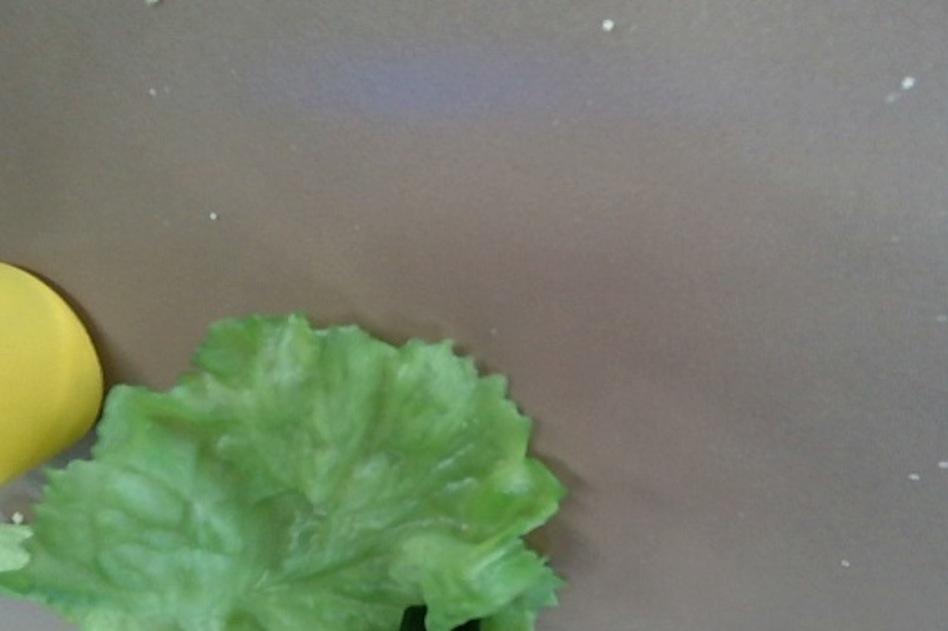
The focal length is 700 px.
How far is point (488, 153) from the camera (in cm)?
12.1
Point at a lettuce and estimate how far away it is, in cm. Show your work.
Pixel: (328, 479)
Opposite edges: (49, 473), (545, 562)
Apparent size = √((545 − 49)² + (562 − 473)²) = 504 px
Physical size ≈ 10.8 cm
Distance from the camera = focal length × physical size / apparent size = 700 × 10.8 / 504 = 15.0 cm
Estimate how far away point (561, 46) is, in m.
0.111
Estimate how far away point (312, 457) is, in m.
0.141
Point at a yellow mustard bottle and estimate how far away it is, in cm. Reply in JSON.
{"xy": [6, 385], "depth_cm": 13.6}
